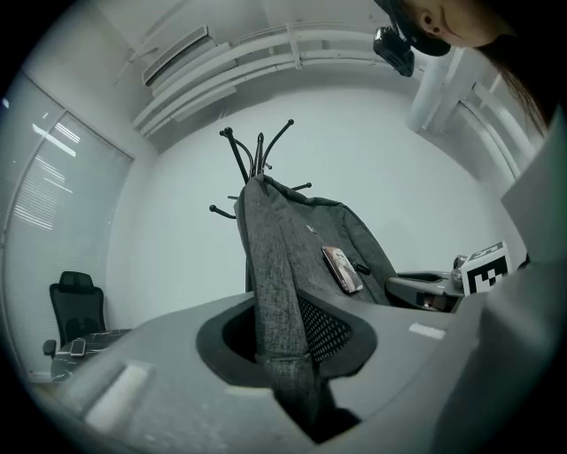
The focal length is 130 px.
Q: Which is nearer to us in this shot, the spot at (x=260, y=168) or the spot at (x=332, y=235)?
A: The spot at (x=332, y=235)
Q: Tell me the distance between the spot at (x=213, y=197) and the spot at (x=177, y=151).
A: 42.6 in
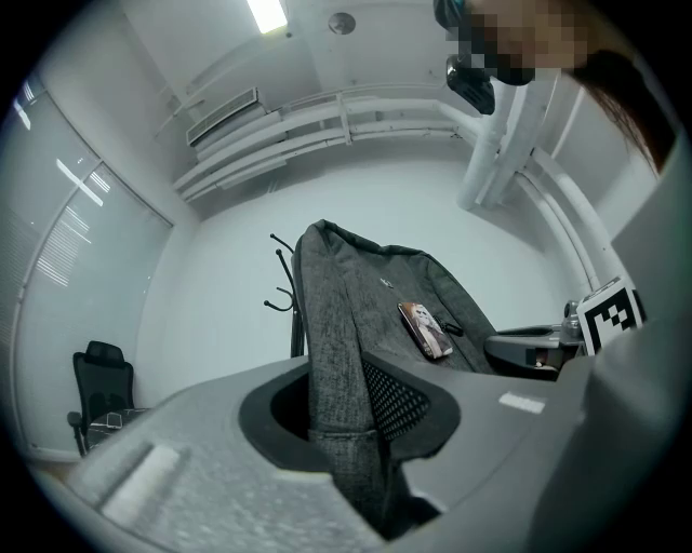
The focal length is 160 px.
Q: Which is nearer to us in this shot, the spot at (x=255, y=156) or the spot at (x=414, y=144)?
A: The spot at (x=255, y=156)
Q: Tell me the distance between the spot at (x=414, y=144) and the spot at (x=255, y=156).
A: 67.4 in
